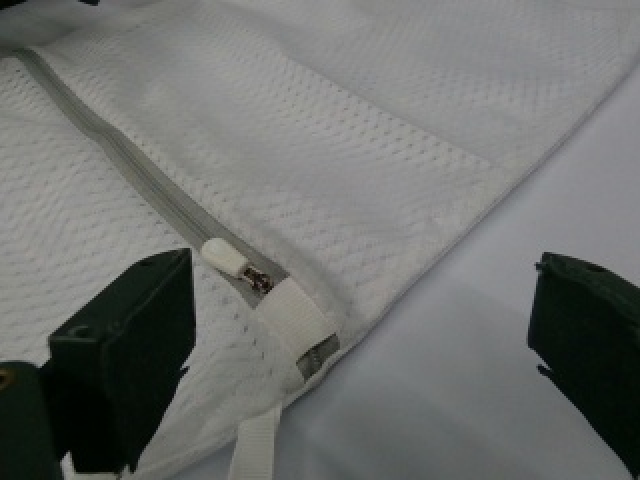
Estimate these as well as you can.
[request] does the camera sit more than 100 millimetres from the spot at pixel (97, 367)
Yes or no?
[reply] no
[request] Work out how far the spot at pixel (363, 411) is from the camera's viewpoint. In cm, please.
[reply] approx. 12.4 centimetres
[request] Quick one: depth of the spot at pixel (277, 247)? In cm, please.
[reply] approx. 16.4 centimetres
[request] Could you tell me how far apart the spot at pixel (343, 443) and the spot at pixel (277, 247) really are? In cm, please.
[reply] approx. 7.3 centimetres
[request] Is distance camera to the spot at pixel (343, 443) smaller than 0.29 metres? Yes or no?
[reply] yes
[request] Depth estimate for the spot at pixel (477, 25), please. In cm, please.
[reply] approx. 27.4 centimetres
